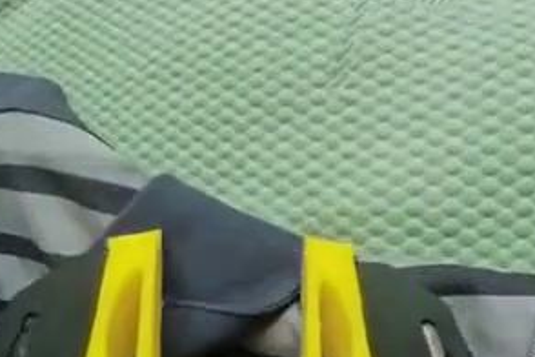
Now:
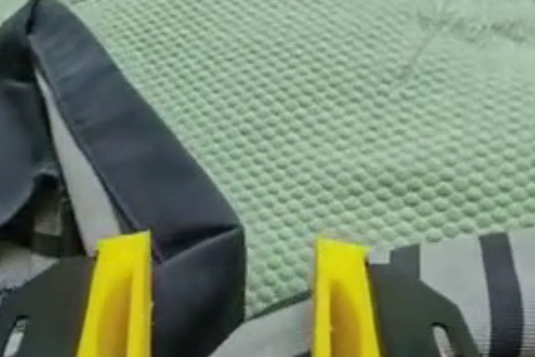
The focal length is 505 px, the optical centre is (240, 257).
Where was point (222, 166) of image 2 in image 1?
hidden
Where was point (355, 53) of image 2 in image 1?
[274, 48]
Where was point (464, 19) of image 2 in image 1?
out of view
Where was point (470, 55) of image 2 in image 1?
[421, 15]
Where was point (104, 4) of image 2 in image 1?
out of view
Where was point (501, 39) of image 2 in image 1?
out of view
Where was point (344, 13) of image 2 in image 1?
out of view
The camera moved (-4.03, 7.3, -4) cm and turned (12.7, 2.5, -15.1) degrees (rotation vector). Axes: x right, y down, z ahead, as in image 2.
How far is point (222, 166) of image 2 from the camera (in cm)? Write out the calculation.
In image 1: hidden, so can't triangulate
Depth by eye ≈ 24.8 cm
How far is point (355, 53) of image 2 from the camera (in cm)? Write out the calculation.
In image 1: (274, 48)
Lens distortion: too large to triangulate
Depth by eye ≈ 25.4 cm
